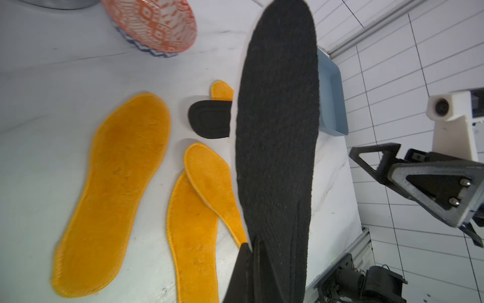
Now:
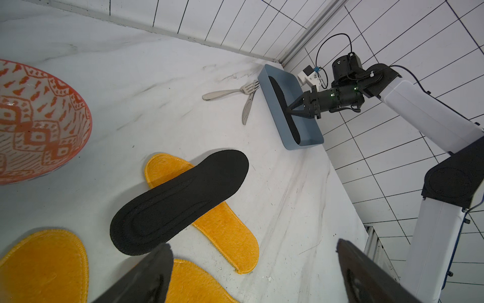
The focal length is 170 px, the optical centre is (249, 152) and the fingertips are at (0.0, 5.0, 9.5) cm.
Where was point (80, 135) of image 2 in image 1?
[186, 41]
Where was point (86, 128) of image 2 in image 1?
[192, 36]
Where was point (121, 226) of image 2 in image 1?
[193, 114]
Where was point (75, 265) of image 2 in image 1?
[165, 123]
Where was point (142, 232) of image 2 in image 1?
[205, 125]
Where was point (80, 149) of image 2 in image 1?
[182, 51]
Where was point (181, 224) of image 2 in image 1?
[228, 133]
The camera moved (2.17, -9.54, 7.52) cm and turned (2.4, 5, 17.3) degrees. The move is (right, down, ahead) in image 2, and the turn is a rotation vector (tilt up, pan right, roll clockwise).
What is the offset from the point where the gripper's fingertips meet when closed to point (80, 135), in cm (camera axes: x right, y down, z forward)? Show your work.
Same point in image 1: (186, 41)
Lens distortion: small, but non-square pixels can throw off triangulation
Depth ~ 18.5 cm
Right of the camera ~ -18.5 cm
Down from the camera ~ -1.7 cm
From the fingertips = (right, down, depth) - fingertips = (-18.5, -1.7, 18.5) - (0.0, 5.0, 9.5) = (-18.5, -6.7, 9.0) cm
Would closing now pinch that exact spot? no
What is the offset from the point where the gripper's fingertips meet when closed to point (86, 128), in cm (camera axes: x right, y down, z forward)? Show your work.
Same point in image 1: (192, 36)
Lens distortion: small, but non-square pixels can throw off triangulation
Depth ~ 18.0 cm
Right of the camera ~ -17.4 cm
Down from the camera ~ -2.4 cm
From the fingertips = (right, down, depth) - fingertips = (-17.4, -2.4, 18.0) - (0.0, 5.0, 9.5) = (-17.4, -7.4, 8.5) cm
Would closing now pinch that exact spot? no
